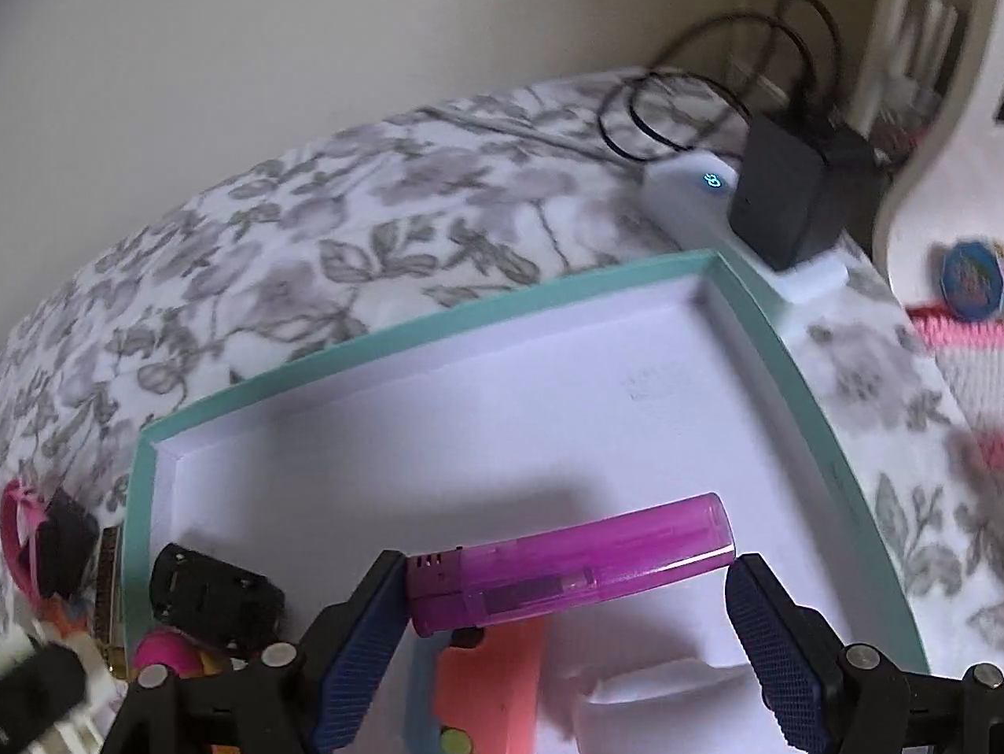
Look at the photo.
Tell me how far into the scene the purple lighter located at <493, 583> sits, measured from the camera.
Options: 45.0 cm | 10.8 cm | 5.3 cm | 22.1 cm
10.8 cm
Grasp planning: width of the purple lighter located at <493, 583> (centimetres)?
1.9 cm
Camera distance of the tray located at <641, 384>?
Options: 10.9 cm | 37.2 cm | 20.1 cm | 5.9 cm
20.1 cm
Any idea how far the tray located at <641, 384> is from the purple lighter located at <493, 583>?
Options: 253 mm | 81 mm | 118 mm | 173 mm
118 mm
